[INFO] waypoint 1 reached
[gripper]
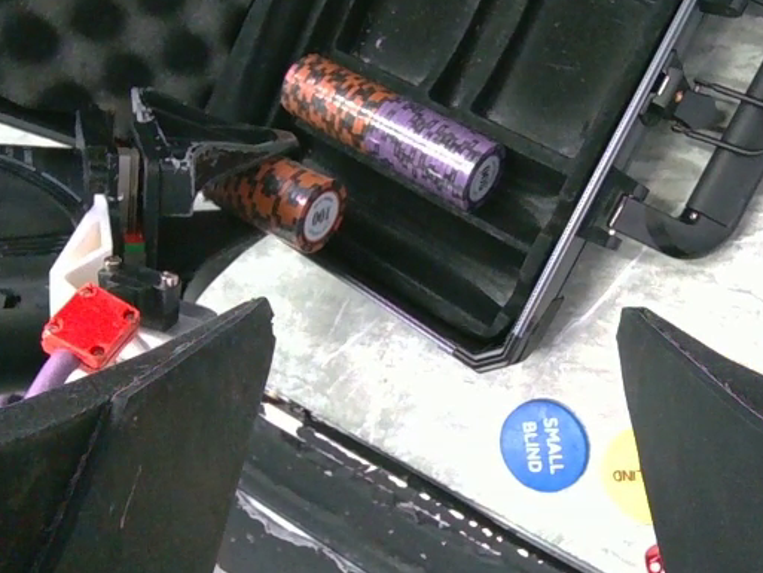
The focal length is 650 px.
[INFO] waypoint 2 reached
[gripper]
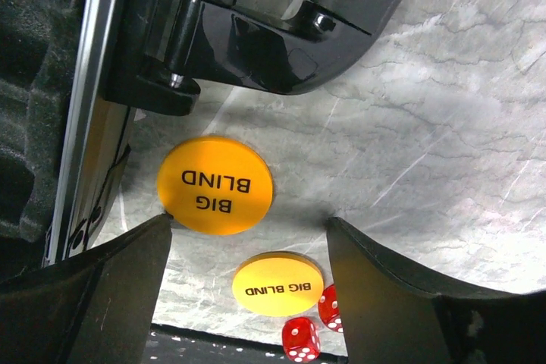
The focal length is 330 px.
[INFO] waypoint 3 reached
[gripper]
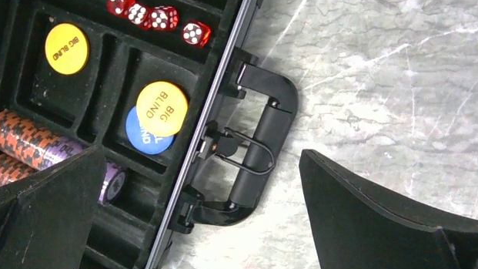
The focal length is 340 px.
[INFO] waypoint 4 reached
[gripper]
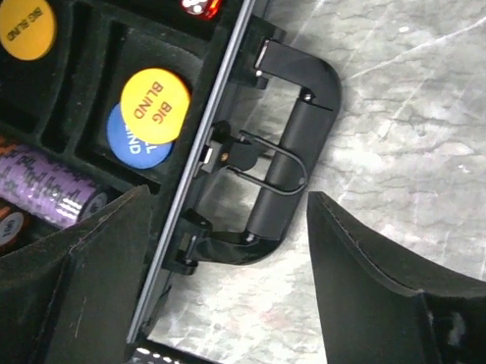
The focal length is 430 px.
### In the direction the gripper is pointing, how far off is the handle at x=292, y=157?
Approx. 2.8 inches.

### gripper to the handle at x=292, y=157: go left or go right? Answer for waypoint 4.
I'm going with right.

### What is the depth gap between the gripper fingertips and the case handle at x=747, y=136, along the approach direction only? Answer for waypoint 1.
The case handle at x=747, y=136 is 5.8 inches ahead.

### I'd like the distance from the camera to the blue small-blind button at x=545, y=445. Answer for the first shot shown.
Depth: 13.8 inches.

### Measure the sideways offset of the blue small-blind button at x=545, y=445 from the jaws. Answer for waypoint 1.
1.9 inches to the right, roughly.

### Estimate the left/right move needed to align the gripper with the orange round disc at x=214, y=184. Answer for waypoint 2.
My estimate is 0.5 inches to the left.

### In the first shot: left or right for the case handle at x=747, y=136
Looks like right.

